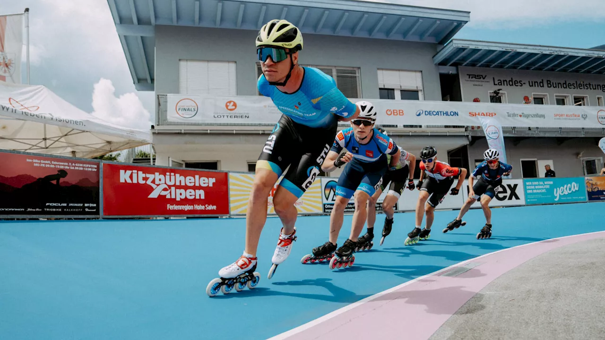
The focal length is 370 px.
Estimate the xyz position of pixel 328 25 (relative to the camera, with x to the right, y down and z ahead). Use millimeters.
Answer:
(1281, -7076, 18234)

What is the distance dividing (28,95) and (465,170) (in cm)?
1280

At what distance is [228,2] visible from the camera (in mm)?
15883

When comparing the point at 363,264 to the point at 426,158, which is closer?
the point at 363,264

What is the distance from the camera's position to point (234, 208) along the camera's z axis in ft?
38.7

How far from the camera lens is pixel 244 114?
14969 mm

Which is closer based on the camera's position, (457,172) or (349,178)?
(349,178)

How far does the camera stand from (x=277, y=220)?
1052cm

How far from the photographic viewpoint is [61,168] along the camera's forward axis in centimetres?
881

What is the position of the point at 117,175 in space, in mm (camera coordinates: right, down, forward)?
(-4809, 141, 9703)

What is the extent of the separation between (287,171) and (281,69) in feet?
3.37

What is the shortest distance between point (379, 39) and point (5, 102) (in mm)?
15997

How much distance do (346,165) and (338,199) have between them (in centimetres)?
61

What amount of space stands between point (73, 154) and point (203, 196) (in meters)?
7.83

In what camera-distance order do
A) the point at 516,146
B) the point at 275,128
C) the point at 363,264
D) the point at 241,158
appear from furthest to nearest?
the point at 516,146 → the point at 241,158 → the point at 363,264 → the point at 275,128

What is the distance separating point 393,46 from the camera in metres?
19.7

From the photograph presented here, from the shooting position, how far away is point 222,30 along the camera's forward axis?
17.3 m

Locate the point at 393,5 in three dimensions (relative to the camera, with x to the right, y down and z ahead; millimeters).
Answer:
(4315, -7830, 17797)

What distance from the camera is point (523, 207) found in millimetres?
15102

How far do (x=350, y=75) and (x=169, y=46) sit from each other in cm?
867

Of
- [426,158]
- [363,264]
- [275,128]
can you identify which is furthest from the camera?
[426,158]

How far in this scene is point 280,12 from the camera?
56.0ft

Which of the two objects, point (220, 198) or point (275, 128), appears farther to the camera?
point (220, 198)
